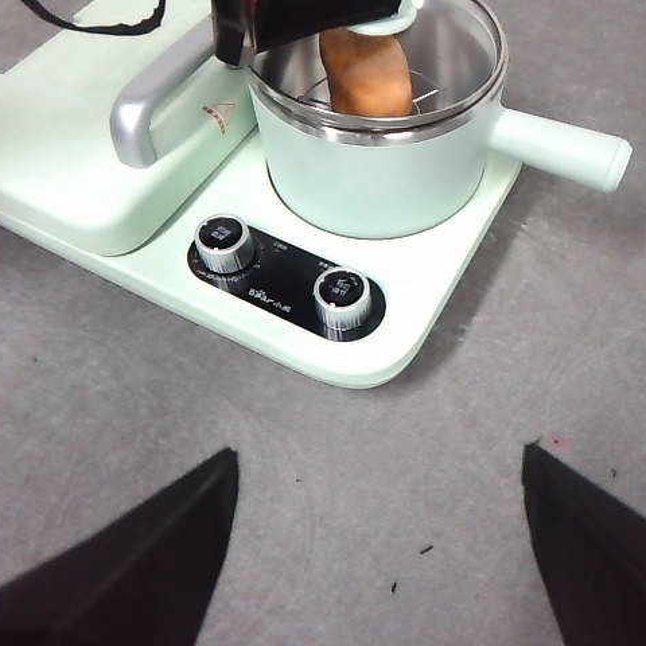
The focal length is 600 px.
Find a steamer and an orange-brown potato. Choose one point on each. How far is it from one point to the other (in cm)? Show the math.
Steamer: at (382, 158), depth: about 33.5 cm
Orange-brown potato: at (365, 72), depth: about 35.1 cm
Difference across the image: about 5.5 cm
Depth difference = 35.1 - 33.5 = 1.6 cm
Total distance = sqrt(difference across the image^2 + depth difference^2) = sqrt(5.5^2 + 1.6^2) = 5.7 cm
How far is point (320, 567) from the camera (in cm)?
34.2
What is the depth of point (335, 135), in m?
0.326
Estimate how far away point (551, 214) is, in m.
0.478
